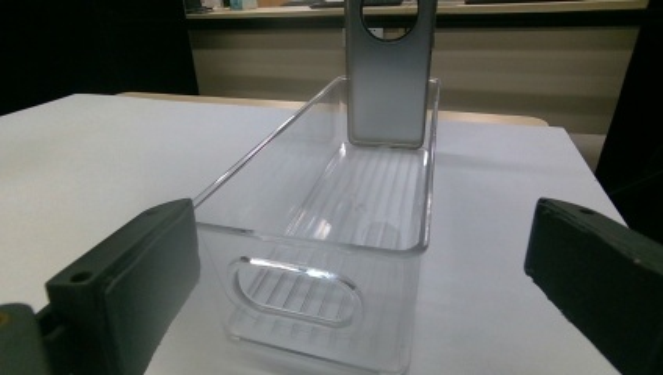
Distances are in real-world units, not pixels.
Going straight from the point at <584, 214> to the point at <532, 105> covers 1593 mm.
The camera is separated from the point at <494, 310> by 181 mm.
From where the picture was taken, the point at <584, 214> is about 79 mm away.
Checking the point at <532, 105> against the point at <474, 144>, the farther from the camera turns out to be the point at <532, 105>.
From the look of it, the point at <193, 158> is 365 mm from the camera.
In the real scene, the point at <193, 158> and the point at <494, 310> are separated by 315 mm, point to point.
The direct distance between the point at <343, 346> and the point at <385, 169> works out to 194 mm.
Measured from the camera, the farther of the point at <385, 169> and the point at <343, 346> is the point at <385, 169>.
